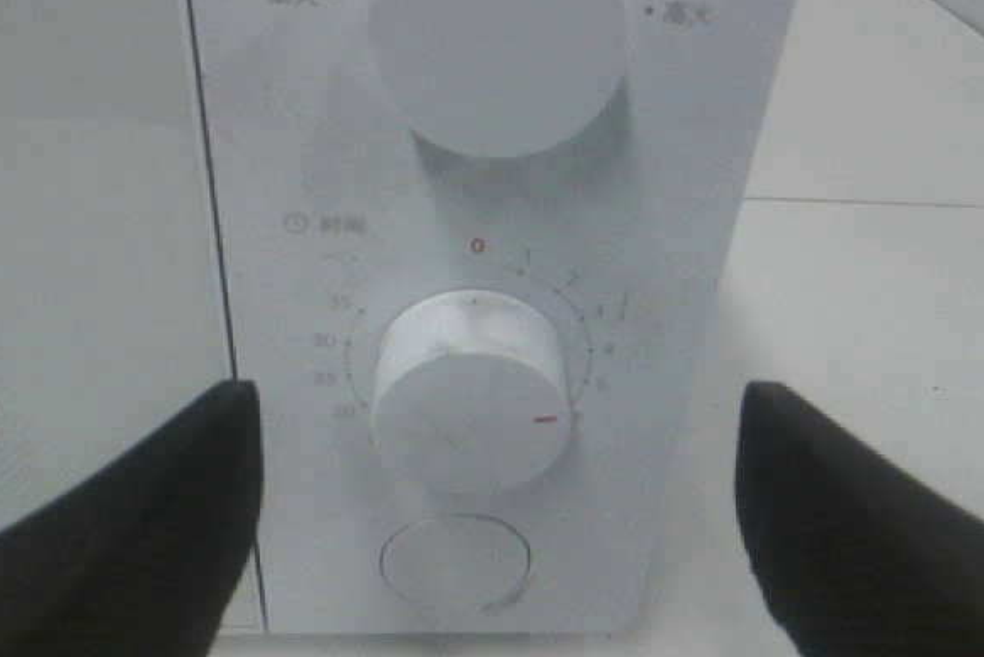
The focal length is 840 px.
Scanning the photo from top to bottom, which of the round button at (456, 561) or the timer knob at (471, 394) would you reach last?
the round button
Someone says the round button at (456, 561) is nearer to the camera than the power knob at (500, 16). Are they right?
no
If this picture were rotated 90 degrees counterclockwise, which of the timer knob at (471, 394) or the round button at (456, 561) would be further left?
the timer knob
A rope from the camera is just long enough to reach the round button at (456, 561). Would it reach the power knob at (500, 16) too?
yes
